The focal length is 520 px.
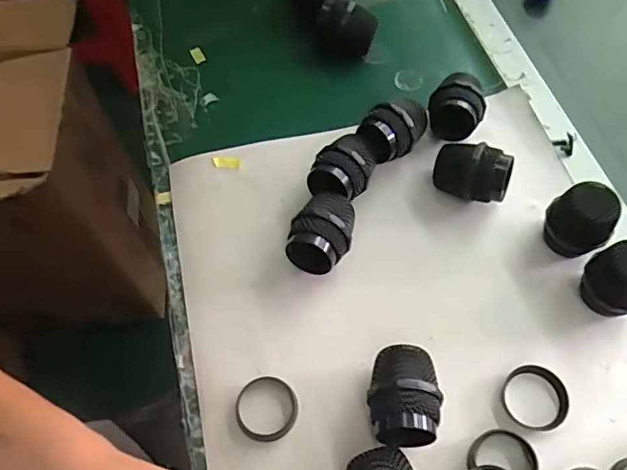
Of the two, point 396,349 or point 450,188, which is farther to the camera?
point 450,188

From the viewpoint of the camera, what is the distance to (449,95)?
1.447 ft

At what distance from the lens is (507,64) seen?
0.52 meters

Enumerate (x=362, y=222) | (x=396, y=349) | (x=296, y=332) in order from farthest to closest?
(x=362, y=222), (x=296, y=332), (x=396, y=349)

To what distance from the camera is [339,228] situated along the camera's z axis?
393 mm

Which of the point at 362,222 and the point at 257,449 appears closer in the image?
the point at 257,449

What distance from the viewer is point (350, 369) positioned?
1.248 ft

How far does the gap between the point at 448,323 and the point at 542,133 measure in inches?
8.35

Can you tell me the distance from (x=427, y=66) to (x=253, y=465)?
1.323ft

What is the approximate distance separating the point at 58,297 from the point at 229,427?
2.731 ft

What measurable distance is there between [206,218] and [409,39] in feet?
0.95

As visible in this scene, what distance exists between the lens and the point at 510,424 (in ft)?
1.18

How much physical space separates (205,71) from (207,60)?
0.058ft

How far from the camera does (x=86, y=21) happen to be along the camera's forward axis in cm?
104.9

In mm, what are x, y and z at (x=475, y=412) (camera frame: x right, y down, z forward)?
(113, 125, 361)

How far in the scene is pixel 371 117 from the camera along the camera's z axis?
1.439ft

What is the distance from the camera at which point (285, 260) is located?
0.42 m

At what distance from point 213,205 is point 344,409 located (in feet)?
0.67

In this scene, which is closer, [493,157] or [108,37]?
[493,157]

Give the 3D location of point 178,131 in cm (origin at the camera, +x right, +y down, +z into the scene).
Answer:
(-13.0, -10.0, 50.1)

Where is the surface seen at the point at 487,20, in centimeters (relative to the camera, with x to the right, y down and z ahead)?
(18.6, -23.0, 55.0)

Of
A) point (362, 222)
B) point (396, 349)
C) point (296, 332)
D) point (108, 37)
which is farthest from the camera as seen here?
point (108, 37)

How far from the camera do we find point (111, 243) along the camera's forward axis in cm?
93.6
